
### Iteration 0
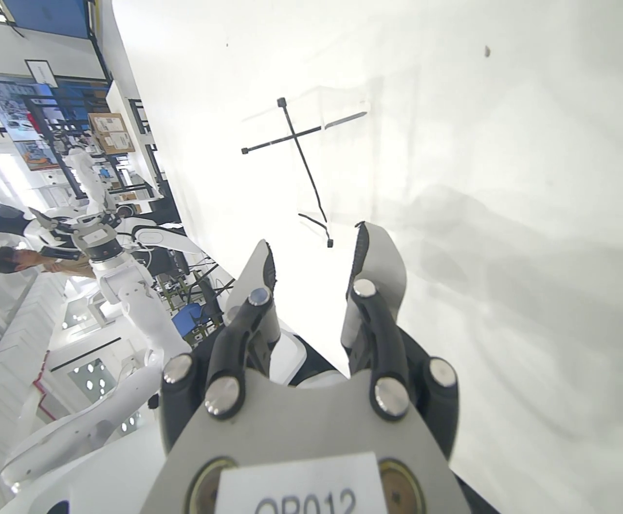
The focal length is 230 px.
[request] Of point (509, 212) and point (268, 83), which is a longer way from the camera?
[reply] point (268, 83)
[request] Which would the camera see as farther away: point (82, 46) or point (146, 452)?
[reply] point (82, 46)

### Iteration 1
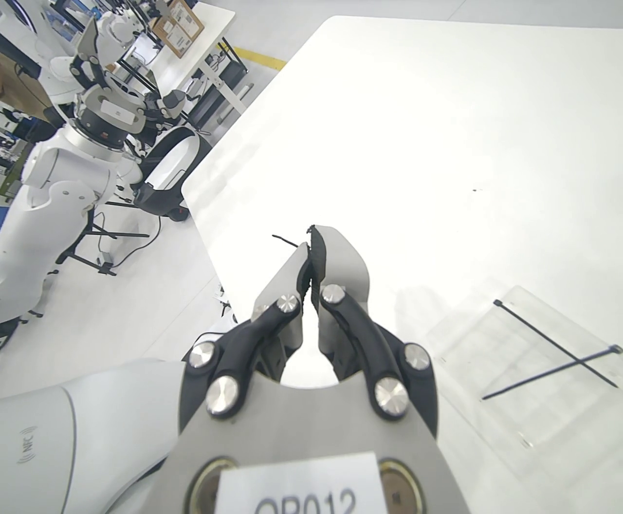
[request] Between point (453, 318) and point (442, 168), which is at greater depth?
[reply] point (442, 168)
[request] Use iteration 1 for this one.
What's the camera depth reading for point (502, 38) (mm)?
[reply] 303 mm
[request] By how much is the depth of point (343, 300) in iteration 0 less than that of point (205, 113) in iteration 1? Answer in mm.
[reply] 1954 mm
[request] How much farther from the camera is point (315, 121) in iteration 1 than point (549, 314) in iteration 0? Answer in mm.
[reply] 321 mm
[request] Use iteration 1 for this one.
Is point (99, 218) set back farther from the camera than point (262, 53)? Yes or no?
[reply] yes
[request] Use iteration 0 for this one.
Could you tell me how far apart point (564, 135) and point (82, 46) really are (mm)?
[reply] 5806 mm
